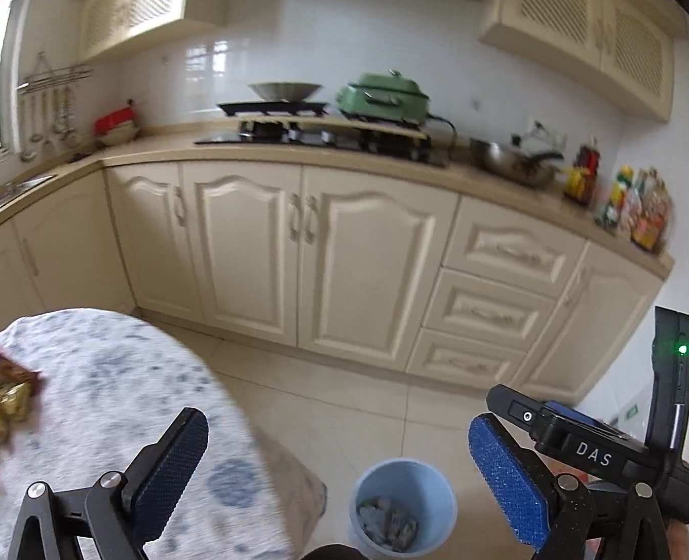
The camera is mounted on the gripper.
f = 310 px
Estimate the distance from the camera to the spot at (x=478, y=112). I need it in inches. 43.6
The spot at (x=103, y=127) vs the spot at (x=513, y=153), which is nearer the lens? spot at (x=513, y=153)
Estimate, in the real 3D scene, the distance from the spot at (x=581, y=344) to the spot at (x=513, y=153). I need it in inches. 27.8
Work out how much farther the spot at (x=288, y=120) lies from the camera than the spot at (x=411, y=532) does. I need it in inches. 8.7
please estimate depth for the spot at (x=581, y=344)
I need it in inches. 35.5
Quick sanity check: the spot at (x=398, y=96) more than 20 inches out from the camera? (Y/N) Y.
